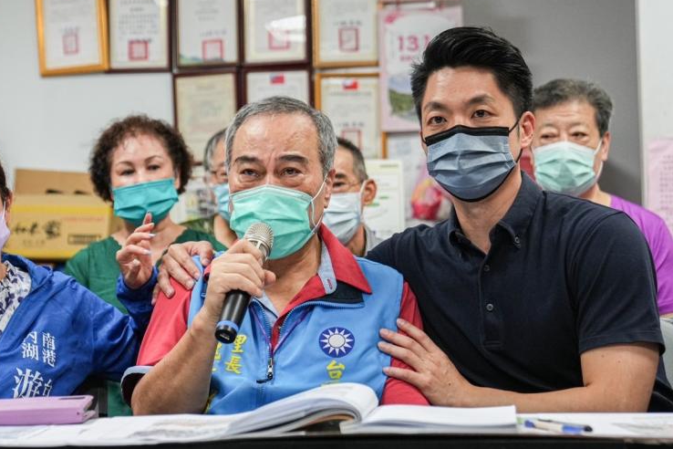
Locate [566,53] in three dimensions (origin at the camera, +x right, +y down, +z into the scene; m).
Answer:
(1.20, -0.89, 4.40)

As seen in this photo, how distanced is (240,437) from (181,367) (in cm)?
50

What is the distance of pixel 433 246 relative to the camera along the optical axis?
1859mm

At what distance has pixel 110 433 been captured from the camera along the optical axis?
1098 millimetres

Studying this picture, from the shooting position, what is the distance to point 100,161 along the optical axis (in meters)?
2.86

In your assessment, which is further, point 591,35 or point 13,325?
point 591,35

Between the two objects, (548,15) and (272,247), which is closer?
(272,247)

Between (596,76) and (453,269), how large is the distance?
2959 mm

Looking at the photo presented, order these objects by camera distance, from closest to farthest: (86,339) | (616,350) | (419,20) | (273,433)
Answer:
(273,433)
(616,350)
(86,339)
(419,20)

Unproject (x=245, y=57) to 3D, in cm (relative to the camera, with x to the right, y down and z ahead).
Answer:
(-47, -87, 438)

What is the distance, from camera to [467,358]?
1753 mm

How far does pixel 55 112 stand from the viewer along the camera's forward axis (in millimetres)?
4471

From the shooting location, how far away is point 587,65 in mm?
4393

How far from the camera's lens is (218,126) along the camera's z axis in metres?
4.37

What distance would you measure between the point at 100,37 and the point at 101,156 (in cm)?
177

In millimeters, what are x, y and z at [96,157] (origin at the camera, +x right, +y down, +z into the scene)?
(-826, -230, 2875)

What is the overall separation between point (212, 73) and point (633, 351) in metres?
3.22

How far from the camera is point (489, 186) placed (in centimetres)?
178

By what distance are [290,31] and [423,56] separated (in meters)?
2.59

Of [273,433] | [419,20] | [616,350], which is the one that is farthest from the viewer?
[419,20]

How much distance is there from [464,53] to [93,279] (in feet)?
4.65

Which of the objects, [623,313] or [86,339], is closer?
[623,313]

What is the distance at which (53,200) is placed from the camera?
3.87 m
